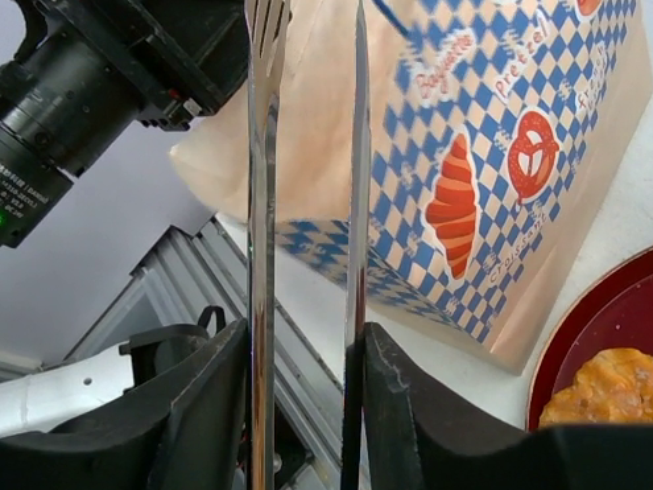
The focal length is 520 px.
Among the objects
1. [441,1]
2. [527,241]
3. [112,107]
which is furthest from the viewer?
[527,241]

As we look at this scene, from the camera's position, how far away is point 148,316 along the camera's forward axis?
0.715 meters

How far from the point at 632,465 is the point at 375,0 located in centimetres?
22.0

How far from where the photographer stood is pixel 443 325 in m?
0.333

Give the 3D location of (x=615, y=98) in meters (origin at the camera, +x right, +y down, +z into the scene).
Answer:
(0.209, -0.106, 0.376)

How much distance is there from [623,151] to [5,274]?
0.701 m

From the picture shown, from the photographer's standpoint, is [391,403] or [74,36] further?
[74,36]

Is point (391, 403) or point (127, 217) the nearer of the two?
point (391, 403)

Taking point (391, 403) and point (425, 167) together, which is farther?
point (425, 167)

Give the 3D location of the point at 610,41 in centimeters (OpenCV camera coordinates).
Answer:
(18.6, -13.3, 34.4)

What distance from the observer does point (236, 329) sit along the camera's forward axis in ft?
0.435

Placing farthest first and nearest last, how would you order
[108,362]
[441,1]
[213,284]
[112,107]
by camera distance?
[213,284]
[108,362]
[112,107]
[441,1]

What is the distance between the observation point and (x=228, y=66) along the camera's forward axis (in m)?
0.289

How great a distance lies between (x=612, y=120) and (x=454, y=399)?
37.1cm

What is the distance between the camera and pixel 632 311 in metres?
0.379

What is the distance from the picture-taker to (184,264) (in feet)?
2.355

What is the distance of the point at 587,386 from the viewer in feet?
1.124

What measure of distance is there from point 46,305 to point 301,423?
42.7 centimetres

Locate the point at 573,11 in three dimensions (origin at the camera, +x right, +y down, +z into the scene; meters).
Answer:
(0.142, -0.134, 0.303)

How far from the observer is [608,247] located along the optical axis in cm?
41.2

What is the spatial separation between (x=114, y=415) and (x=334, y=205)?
0.143 meters

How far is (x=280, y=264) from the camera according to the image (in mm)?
611
